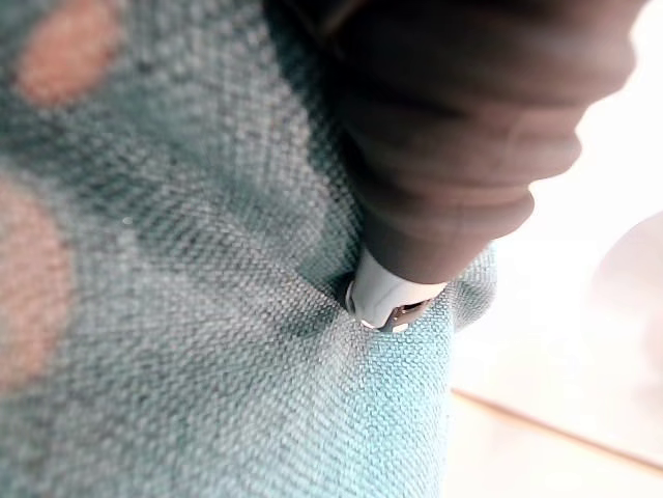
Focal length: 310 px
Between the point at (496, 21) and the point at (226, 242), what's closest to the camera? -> The point at (496, 21)
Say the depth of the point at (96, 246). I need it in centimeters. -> 5.5 cm
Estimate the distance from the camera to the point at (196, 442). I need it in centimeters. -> 6.6 cm
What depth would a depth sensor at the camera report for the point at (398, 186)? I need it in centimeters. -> 6.1 cm
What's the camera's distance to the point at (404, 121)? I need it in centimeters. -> 6.8 cm
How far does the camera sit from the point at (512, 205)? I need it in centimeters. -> 6.0 cm
